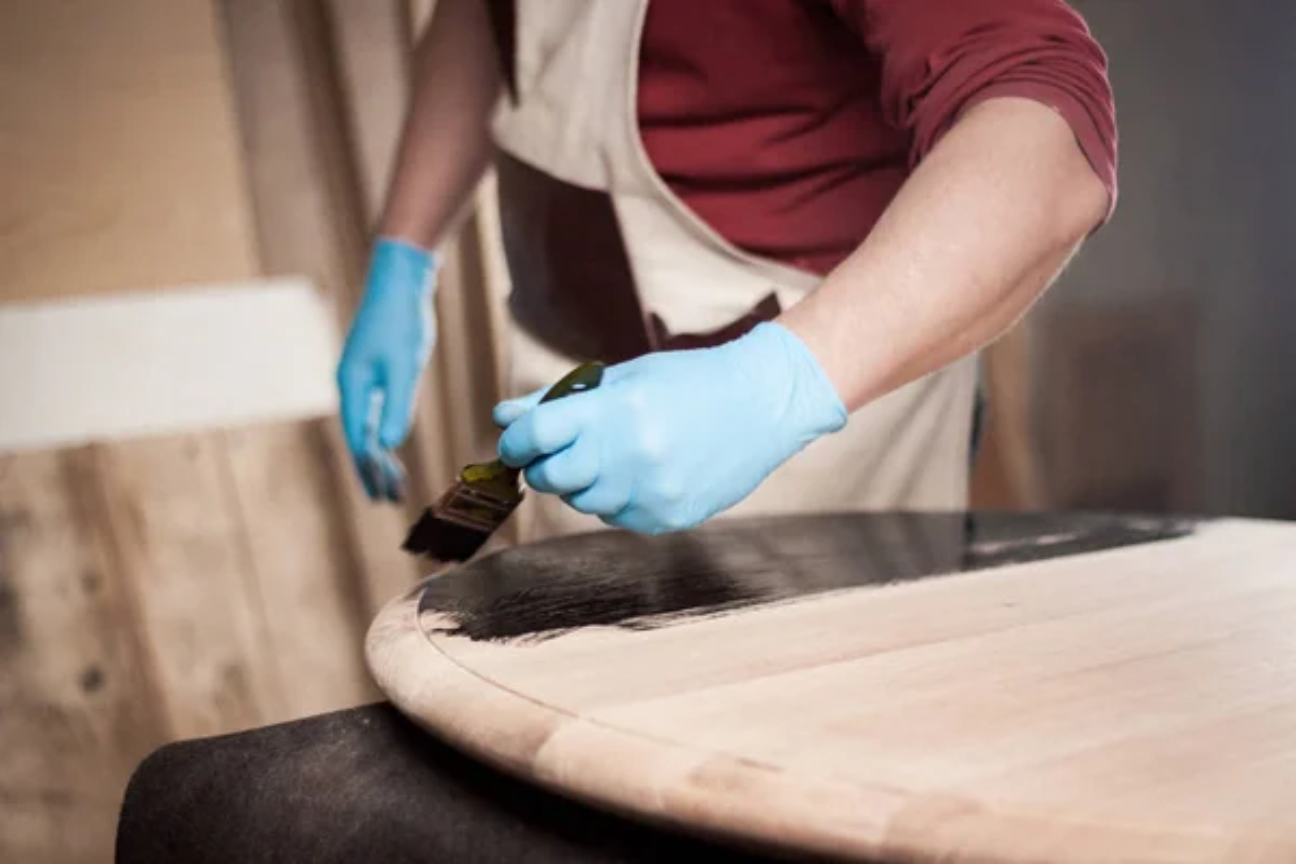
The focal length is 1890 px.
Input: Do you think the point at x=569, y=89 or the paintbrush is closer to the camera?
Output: the paintbrush
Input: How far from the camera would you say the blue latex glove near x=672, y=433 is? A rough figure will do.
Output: 899 mm
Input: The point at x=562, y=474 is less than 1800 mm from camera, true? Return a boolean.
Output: true
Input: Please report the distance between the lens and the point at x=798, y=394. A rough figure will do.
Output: 915 mm
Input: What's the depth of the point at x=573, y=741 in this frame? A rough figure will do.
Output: 703 mm
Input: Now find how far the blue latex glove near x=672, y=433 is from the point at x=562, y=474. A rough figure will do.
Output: 56 mm
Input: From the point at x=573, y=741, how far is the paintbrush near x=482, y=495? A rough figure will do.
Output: 256 mm
